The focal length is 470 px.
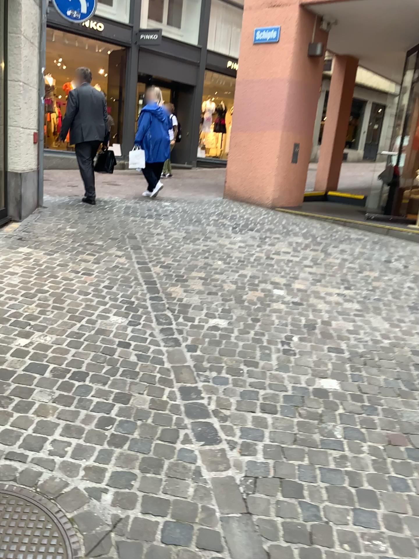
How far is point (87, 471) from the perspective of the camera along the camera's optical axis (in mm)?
1813

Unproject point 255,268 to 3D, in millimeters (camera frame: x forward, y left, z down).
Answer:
(4414, -441, -45)

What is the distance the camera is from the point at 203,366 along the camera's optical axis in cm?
267

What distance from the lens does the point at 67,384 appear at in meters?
2.32

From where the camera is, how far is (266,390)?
8.18 ft

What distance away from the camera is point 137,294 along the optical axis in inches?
139

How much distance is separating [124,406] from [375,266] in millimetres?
3415

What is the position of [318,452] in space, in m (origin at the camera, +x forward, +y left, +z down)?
(2.06, -0.49, 0.79)

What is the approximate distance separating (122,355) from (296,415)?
1.02m

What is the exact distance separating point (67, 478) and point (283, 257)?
346cm

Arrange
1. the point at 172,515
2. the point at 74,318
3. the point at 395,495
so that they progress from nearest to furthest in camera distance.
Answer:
the point at 172,515 → the point at 395,495 → the point at 74,318

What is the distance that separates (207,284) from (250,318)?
713 millimetres

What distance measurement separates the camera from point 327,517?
173 cm

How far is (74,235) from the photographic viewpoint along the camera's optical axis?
4836 millimetres

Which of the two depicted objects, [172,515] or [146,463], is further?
[146,463]

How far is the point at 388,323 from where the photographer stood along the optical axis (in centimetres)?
343

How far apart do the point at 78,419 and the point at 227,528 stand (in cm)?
82

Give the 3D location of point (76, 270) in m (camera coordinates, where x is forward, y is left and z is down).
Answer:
(3.83, 1.09, -0.02)

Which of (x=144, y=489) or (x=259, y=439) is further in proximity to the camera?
(x=259, y=439)

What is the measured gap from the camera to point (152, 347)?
281 centimetres

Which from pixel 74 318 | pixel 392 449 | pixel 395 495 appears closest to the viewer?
pixel 395 495

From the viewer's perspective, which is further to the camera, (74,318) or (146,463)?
(74,318)

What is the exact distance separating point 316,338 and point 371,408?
776mm
